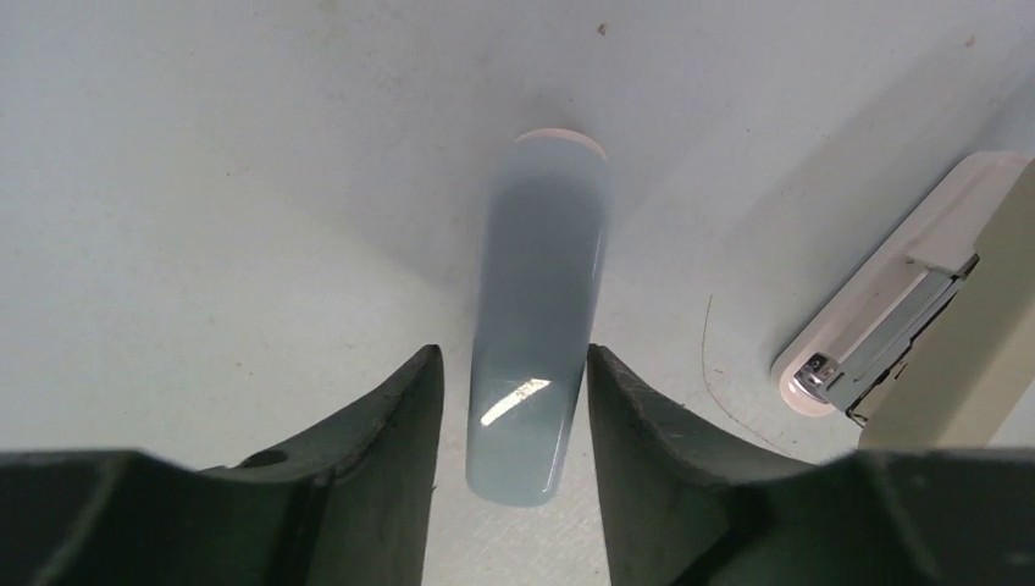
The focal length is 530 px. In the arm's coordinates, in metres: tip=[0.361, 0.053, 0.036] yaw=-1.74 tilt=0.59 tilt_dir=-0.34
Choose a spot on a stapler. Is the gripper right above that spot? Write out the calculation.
Stapler: at (538, 304)
Going straight down, the gripper lands at: (514, 357)
Offset right in the image ≈ 0.003 m
Offset up in the image ≈ 0.022 m
Image right, in the arm's axes = (cos(yaw), sin(yaw)) = (cos(-1.74), sin(-1.74)) = (-0.168, -0.986)
Image up, in the arm's axes = (-sin(yaw), cos(yaw)) = (0.986, -0.168)
Move = offset right × image right + offset up × image up = 0.003 × (-0.168, -0.986) + 0.022 × (0.986, -0.168) = (0.021, -0.007) m
Goal = tip + move = (0.361, 0.053) + (0.021, -0.007) = (0.382, 0.046) m
Distance to move = √(0.021² + (-0.007)²) = 0.022 m
Lined up (within 0.02 m)? 0.022 ≥ 0.02, so no
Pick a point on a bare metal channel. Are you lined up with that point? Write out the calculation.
Bare metal channel: at (885, 336)
Going straight down, the gripper lands at: (514, 357)
Offset right in the image ≈ 0.117 m
Offset up in the image ≈ 0.000 m
Image right, in the arm's axes = (cos(yaw), sin(yaw)) = (cos(-1.74), sin(-1.74)) = (-0.168, -0.986)
Image up, in the arm's axes = (-sin(yaw), cos(yaw)) = (0.986, -0.168)
Move = offset right × image right + offset up × image up = 0.117 × (-0.168, -0.986) + 0.000 × (0.986, -0.168) = (-0.020, -0.115) m
Goal = tip + move = (0.361, 0.053) + (-0.020, -0.115) = (0.341, -0.062) m
Distance to move = √((-0.020)² + (-0.115)²) = 0.117 m
Lined up (within 0.02 m)? 0.117 ≥ 0.02, so no
